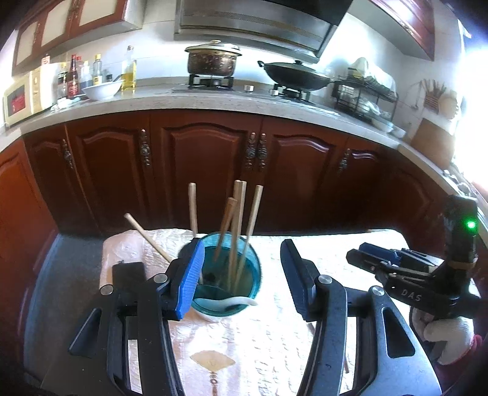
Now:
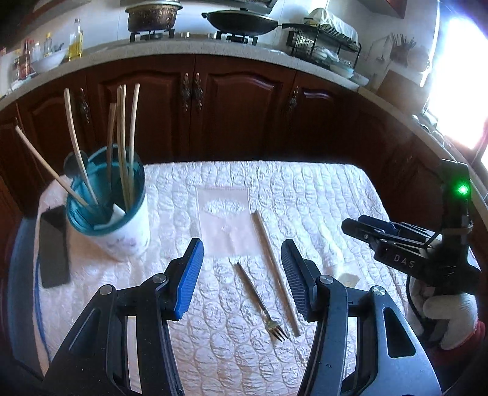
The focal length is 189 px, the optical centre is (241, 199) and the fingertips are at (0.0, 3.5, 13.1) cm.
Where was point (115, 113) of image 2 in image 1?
[234, 207]
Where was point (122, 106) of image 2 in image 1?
[241, 201]
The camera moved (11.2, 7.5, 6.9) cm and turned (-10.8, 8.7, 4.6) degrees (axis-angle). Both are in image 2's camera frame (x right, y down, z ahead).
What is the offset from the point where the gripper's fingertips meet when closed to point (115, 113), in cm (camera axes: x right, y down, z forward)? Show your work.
Match in image 1: (234, 207)
Lens distortion: too large to triangulate
Depth ≈ 18.6 cm
Right of the camera ≈ -16.4 cm
Down from the camera ≈ -11.3 cm
Offset = (right, down, depth) - fingertips = (-16.4, -11.3, 18.6) - (0.0, 3.5, 13.1) = (-16.4, -14.8, 5.5) cm
Would the fingertips close on that exact spot? no
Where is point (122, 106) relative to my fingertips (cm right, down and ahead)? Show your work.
Match in image 1: (241, 201)
Lens distortion: too large to triangulate
Depth ≈ 18.4 cm
Right of the camera ≈ -15.2 cm
Down from the camera ≈ -11.9 cm
Offset = (right, down, depth) - fingertips = (-15.2, -11.9, 18.4) - (0.0, 3.5, 13.1) = (-15.2, -15.4, 5.3) cm
Would the fingertips close on that exact spot? no
